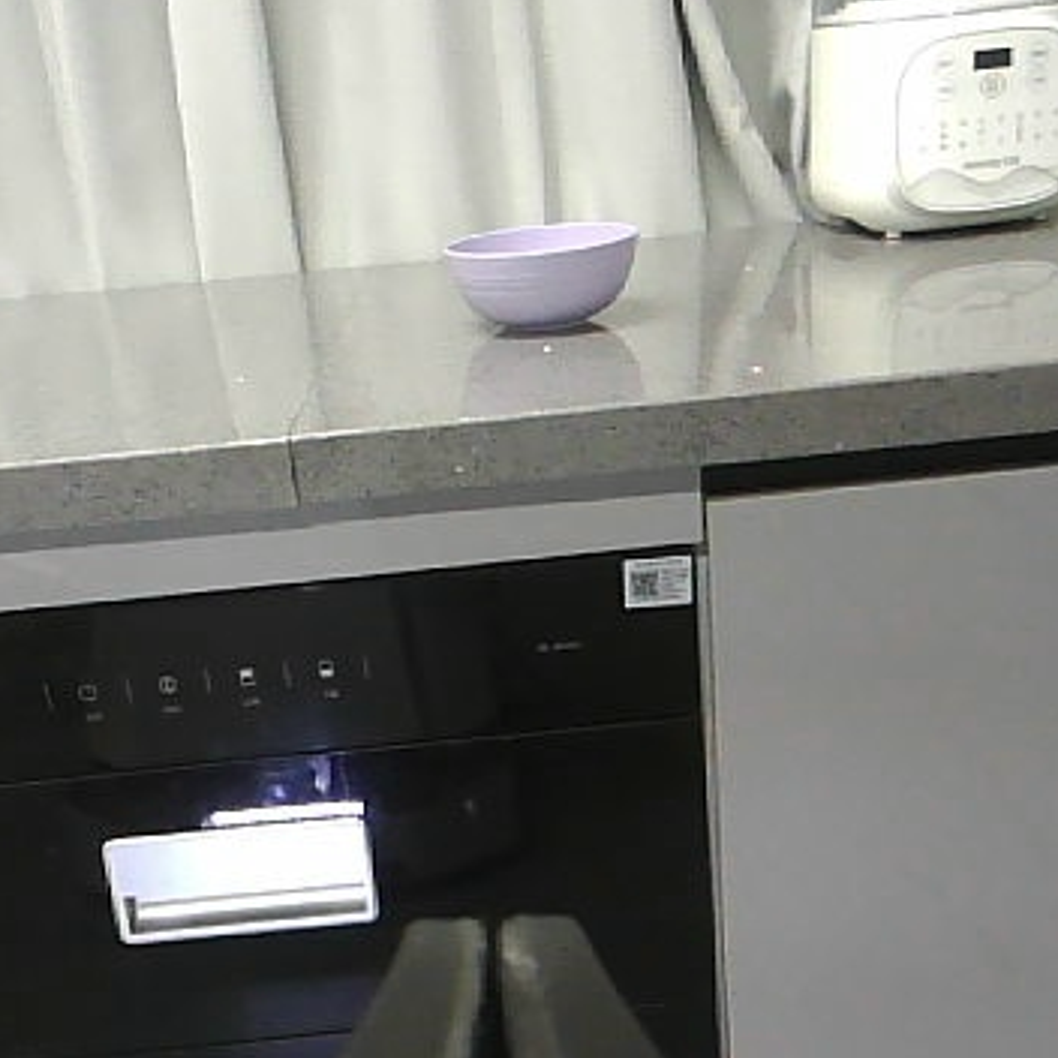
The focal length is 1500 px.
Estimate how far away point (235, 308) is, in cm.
123.8
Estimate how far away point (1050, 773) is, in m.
0.91
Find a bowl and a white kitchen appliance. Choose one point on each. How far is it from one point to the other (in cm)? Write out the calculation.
Bowl: pixel (551, 275), depth: about 96.8 cm
White kitchen appliance: pixel (948, 85), depth: about 114.9 cm
Difference across the image: about 36.1 cm
Depth difference = 114.9 - 96.8 = 18.1 cm
Total distance = sqrt(difference across the image^2 + depth difference^2) = sqrt(36.1^2 + 18.1^2) = 40.4 cm
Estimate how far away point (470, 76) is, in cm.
135.5
